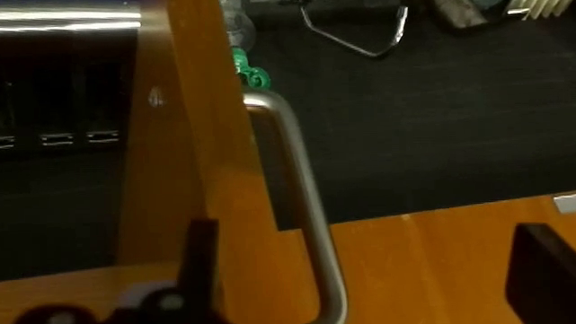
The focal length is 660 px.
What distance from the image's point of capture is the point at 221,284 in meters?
0.15

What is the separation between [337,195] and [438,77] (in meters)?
0.28

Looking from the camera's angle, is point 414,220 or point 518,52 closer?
point 414,220

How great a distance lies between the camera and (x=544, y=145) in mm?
1020

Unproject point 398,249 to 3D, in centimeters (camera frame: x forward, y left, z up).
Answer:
(51.2, -8.5, -6.8)

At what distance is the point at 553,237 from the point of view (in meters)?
0.15

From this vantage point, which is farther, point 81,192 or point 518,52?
point 518,52

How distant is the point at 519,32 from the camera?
1130mm

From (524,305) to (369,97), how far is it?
2.827 ft

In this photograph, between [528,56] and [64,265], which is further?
[528,56]

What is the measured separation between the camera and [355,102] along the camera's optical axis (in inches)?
39.38

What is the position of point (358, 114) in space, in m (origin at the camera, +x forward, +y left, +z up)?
(0.992, -0.103, 0.070)

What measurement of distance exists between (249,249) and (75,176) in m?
0.75

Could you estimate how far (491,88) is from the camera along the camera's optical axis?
1.06 m

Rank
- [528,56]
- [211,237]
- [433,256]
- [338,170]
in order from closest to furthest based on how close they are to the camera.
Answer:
[211,237], [433,256], [338,170], [528,56]

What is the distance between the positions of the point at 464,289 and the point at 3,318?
0.34 metres

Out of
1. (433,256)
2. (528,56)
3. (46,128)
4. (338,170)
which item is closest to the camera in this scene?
(433,256)

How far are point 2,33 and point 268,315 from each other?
23.56 inches

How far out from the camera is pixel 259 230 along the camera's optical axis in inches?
6.31

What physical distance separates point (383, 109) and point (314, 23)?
16.8cm

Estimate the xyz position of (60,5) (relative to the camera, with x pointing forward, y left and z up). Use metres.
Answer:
(0.660, 0.230, 0.158)

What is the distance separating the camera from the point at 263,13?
101.1cm

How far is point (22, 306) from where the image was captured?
462mm
